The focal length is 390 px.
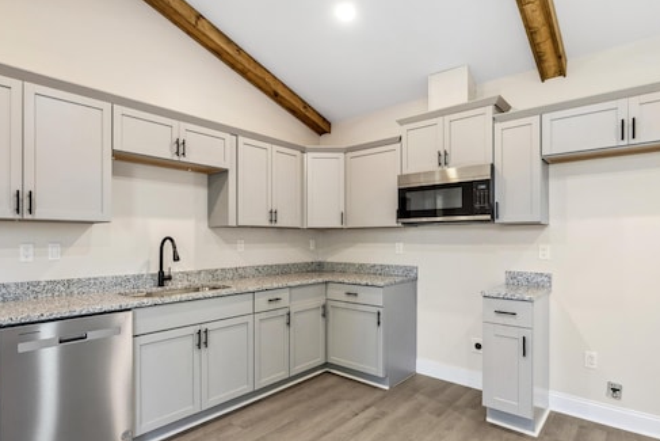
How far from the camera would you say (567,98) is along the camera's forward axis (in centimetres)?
308

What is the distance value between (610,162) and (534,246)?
77 cm

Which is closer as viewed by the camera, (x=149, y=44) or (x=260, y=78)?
(x=149, y=44)

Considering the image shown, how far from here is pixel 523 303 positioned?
2.64 meters

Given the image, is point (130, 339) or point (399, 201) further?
point (399, 201)

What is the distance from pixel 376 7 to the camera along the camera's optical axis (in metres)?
3.04

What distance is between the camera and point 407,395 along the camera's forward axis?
3251mm

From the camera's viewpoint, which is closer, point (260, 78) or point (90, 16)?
point (90, 16)

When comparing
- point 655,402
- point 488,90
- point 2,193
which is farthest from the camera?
point 488,90

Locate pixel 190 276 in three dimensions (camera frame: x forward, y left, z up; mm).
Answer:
(3264, 1215, -485)

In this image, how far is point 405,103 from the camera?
13.1ft

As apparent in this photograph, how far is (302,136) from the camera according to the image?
4.53 metres

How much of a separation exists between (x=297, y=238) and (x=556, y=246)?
8.15 feet

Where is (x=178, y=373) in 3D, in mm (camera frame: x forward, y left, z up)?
(2472, 1017, -1025)

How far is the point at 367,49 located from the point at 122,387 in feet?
10.4

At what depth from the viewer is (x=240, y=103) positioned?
12.5ft

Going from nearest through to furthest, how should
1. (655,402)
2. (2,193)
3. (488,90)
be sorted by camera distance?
(2,193), (655,402), (488,90)

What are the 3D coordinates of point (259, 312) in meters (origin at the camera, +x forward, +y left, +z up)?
(3.06, 0.58, -0.75)

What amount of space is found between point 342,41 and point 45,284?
2.94 m

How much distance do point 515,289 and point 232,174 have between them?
8.05 feet

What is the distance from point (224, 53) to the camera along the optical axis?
3.57 m

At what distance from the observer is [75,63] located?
2673 mm

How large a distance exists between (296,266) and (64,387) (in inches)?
103
